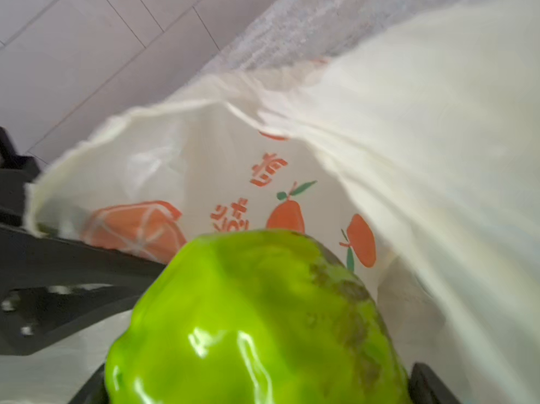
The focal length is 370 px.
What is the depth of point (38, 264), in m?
0.137
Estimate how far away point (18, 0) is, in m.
0.466
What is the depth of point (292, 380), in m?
0.064
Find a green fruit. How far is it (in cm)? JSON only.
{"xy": [257, 379], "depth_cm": 6.5}
